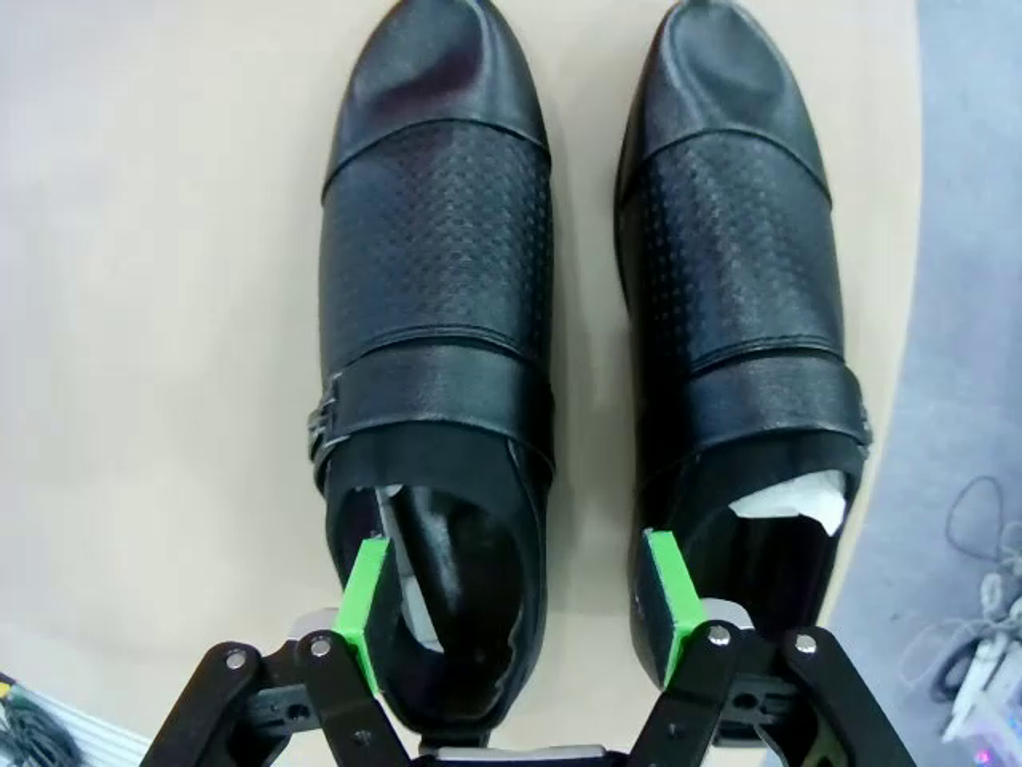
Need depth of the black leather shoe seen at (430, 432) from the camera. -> About 0.146 m.
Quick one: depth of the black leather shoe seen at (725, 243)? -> About 0.166 m.
